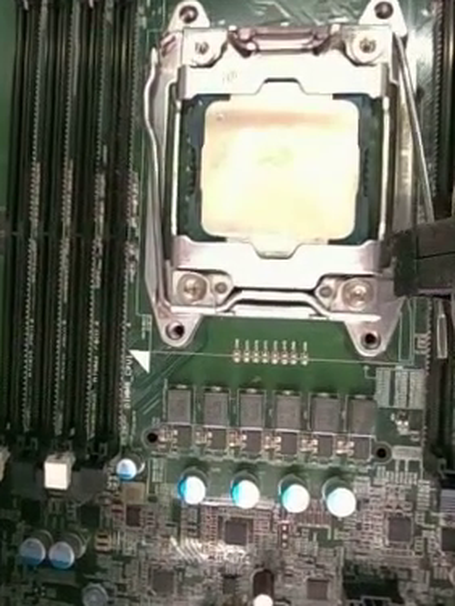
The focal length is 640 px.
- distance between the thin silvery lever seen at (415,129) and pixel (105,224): 92 mm
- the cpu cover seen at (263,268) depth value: 181 mm
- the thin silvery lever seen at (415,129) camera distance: 184 mm
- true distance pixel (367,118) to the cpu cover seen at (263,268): 50 mm
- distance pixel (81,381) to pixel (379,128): 111 mm
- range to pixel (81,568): 190 mm
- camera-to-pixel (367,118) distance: 181 mm
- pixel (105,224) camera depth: 187 mm
